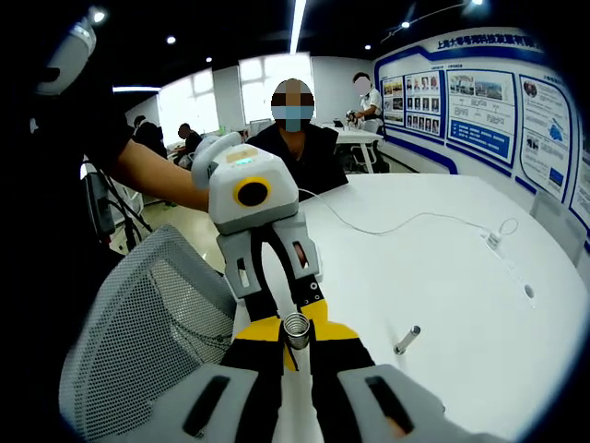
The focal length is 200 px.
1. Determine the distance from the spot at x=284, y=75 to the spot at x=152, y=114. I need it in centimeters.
Around 348.9 cm, point to point.
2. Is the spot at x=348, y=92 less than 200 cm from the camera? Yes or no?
no
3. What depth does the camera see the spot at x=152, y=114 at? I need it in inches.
I'd estimate 129.9 in.
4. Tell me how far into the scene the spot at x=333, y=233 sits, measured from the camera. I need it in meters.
It's roughly 0.419 m from the lens.
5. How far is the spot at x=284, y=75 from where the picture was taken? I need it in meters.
I'd say 3.377 m.
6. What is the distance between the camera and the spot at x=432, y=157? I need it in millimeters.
2408 mm or so.
